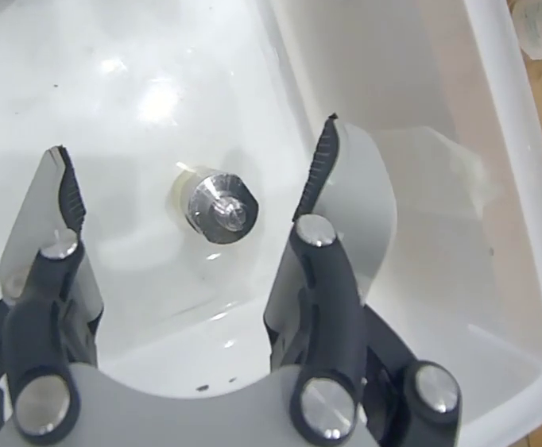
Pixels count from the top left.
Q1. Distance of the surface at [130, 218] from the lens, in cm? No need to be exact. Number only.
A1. 17

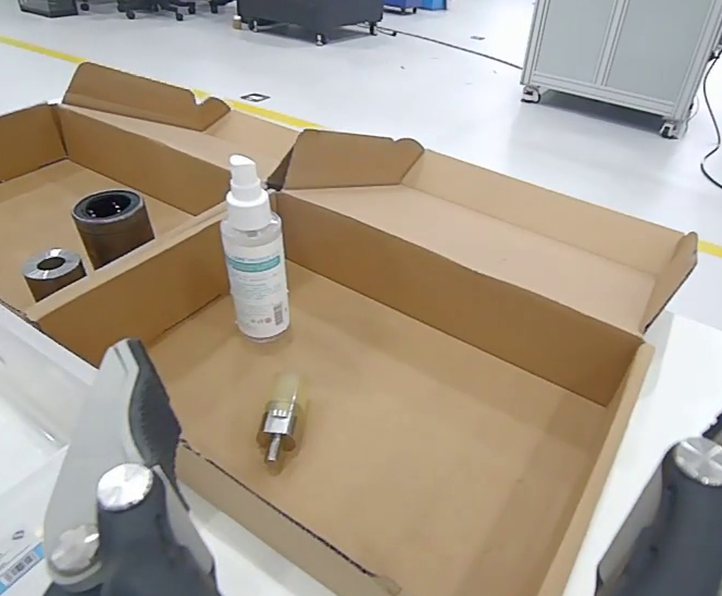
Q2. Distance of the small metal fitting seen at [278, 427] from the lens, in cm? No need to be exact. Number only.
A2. 34

